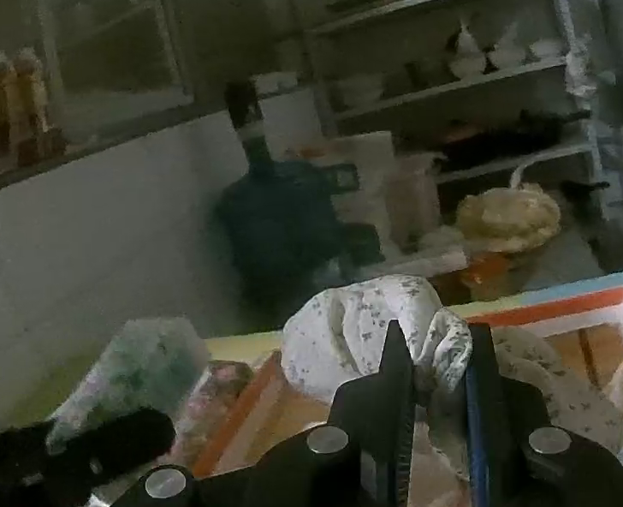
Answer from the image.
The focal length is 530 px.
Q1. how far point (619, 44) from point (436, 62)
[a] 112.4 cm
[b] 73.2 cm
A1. b

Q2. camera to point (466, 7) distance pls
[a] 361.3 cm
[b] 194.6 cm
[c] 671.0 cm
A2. b

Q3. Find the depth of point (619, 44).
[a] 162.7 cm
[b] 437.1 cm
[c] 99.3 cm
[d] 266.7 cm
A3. a

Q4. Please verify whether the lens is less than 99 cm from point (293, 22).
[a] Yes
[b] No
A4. b

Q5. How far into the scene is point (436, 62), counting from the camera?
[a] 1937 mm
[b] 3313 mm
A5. a

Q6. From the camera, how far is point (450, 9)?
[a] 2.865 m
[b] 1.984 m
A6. b

